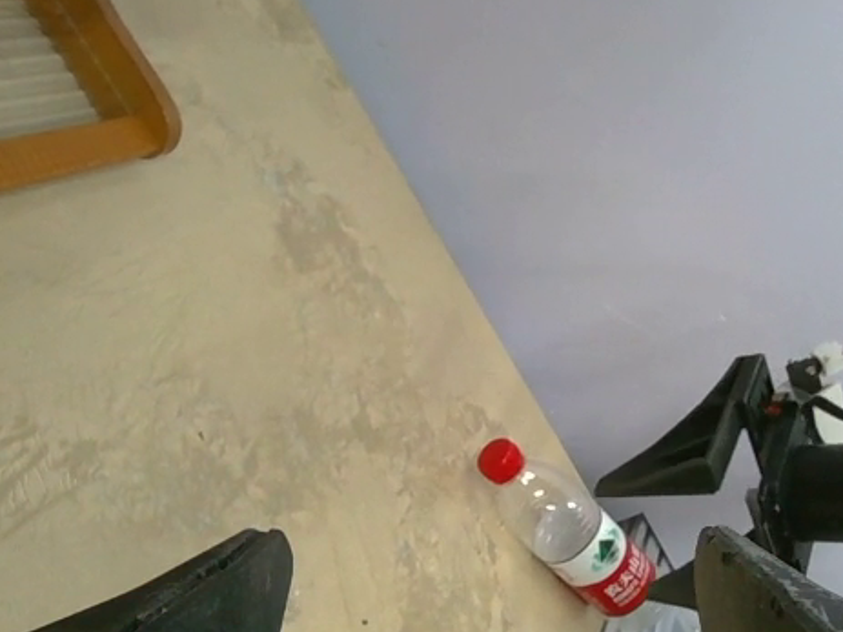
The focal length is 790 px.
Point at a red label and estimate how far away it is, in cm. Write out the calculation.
Location: (616, 596)
Edge pixels: (597, 606), (648, 559)
Size in pixels = √((648 - 597)² + (606 - 559)²) = 69 px
True size ≈ 5.7 cm
Distance = focal length · true size / size in pixels = 790 · 5.7 / 69 = 65.3 cm
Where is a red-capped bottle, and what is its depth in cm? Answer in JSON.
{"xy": [558, 519], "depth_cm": 60.5}
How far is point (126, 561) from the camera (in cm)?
35.5
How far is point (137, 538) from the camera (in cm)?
36.3
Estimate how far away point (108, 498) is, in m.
0.358
